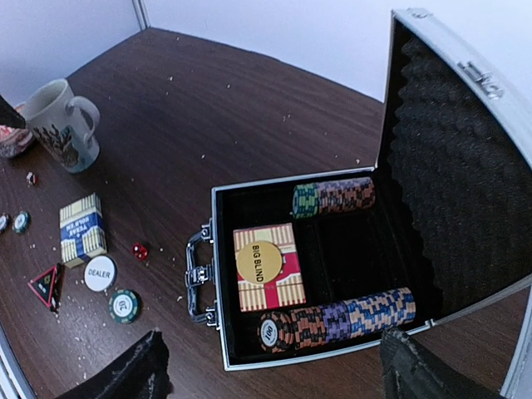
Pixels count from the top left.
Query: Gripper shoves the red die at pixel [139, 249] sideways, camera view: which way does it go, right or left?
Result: left
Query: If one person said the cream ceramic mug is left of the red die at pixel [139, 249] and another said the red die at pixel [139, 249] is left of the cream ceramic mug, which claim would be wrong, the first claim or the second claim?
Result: the second claim
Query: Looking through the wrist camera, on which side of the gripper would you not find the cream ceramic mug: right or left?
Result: right
